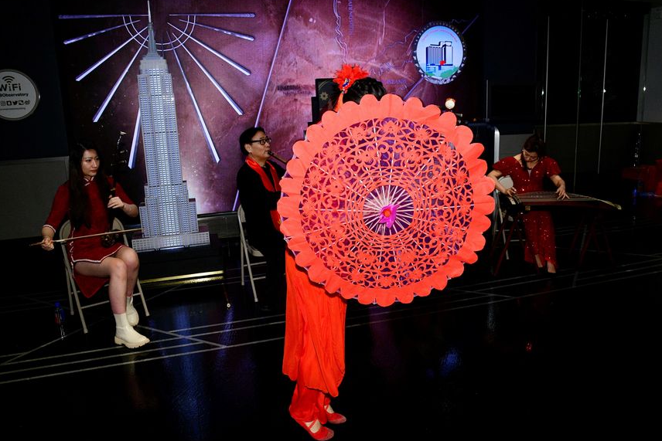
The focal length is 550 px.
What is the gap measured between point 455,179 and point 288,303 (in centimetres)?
96

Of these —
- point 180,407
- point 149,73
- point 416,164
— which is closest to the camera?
point 416,164

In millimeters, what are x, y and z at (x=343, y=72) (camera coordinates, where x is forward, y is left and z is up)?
(2302, -54, 624)

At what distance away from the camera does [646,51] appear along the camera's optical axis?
10563 millimetres

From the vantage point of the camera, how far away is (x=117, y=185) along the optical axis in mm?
4037

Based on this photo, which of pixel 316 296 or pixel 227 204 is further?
pixel 227 204

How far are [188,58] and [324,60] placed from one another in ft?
5.79

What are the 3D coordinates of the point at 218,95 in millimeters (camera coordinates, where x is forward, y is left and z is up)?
(6911, 1422, 1585)

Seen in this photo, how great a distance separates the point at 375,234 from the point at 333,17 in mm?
5958

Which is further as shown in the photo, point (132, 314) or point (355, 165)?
point (132, 314)

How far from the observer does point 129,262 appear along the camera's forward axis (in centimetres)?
381

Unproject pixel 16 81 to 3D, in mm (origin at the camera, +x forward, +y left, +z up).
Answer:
(6093, 3494, 1548)

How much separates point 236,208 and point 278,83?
174cm

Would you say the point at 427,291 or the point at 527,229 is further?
the point at 527,229

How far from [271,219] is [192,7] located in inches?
153

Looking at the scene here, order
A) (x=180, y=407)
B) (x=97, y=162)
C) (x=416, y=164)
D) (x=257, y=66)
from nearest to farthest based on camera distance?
1. (x=416, y=164)
2. (x=180, y=407)
3. (x=97, y=162)
4. (x=257, y=66)

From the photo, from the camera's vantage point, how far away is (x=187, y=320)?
4.16 metres

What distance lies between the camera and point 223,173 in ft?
23.3

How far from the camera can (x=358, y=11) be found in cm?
734

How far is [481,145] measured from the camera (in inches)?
79.4

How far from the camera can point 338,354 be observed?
241 cm

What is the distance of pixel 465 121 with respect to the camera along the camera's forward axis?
775 centimetres

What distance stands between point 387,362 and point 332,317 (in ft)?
3.46
